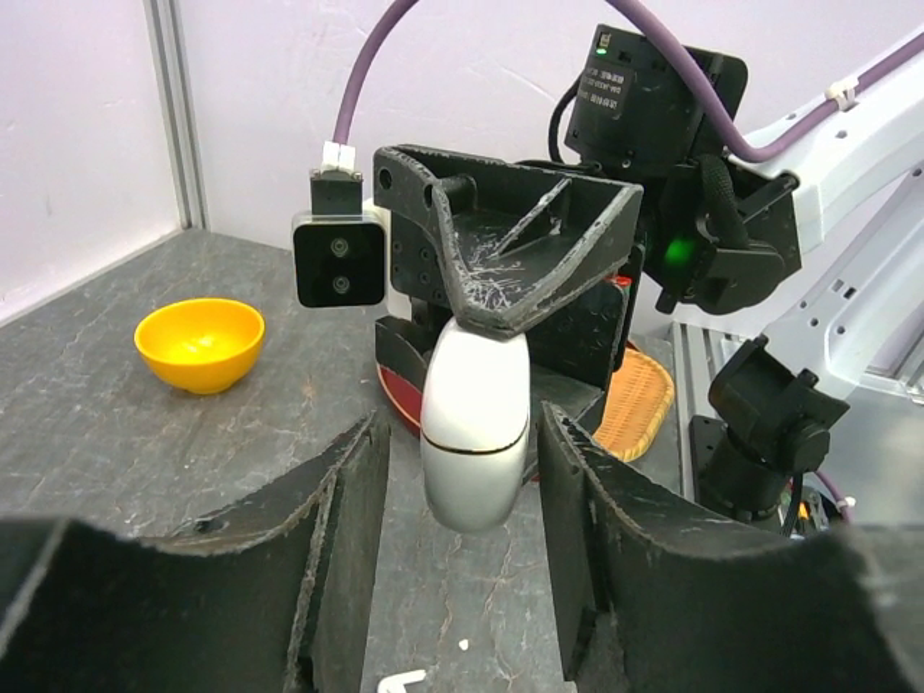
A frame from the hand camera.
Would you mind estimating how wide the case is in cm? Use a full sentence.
A gripper closing on the case needs an opening of about 2.3 centimeters.
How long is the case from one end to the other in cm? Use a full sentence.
Measured end to end, the case is approximately 4.2 centimeters.
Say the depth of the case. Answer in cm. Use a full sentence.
The camera sees the case at a depth of 11.3 centimeters.
